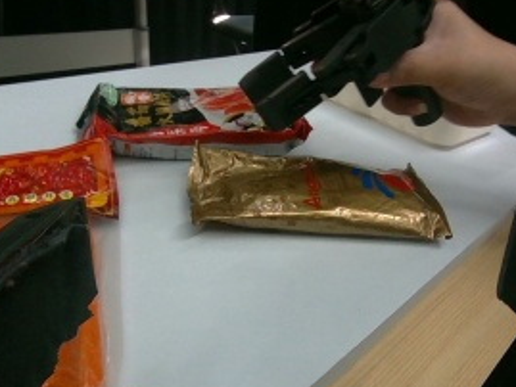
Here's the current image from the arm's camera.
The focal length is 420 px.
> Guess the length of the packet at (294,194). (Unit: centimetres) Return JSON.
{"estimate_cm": 18.9}
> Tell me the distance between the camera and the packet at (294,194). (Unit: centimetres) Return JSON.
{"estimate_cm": 30.1}
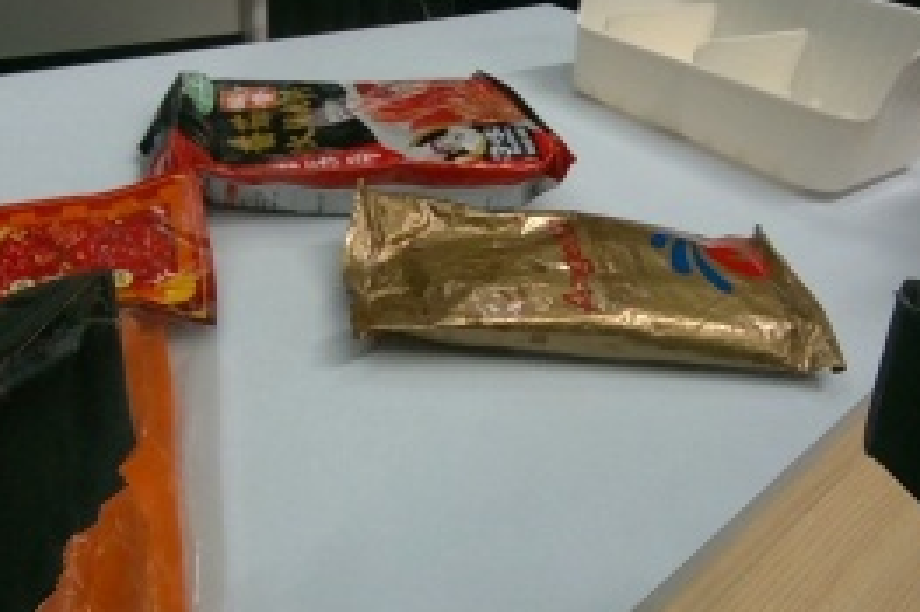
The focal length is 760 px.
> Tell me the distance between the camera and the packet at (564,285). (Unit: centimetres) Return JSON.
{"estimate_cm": 29.1}
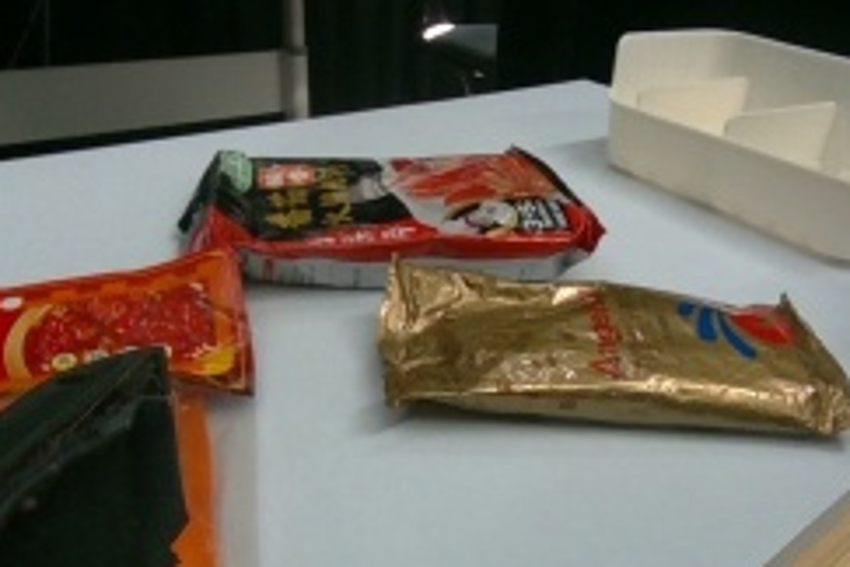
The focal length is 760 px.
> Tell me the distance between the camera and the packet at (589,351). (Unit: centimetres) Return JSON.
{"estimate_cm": 29.9}
